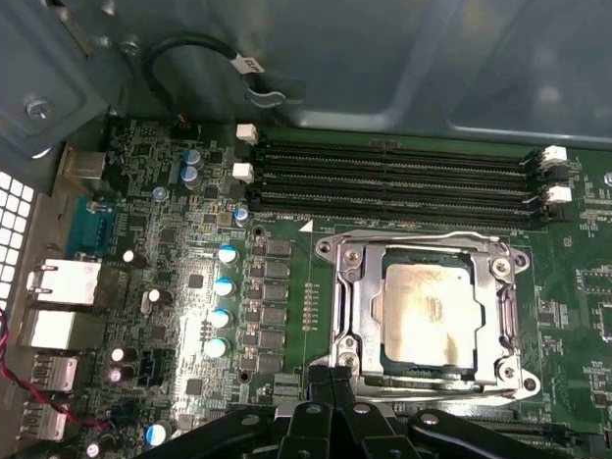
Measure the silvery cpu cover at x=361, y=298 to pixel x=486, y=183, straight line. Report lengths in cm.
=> About 8.6 cm.
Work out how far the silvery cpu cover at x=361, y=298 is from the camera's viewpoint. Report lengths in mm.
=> About 174 mm.
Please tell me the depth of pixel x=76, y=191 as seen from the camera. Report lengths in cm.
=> About 17.2 cm.
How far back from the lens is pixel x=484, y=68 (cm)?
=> About 15.4 cm.
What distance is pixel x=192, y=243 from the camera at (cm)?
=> About 18.4 cm.
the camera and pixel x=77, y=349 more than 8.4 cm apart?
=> Yes.
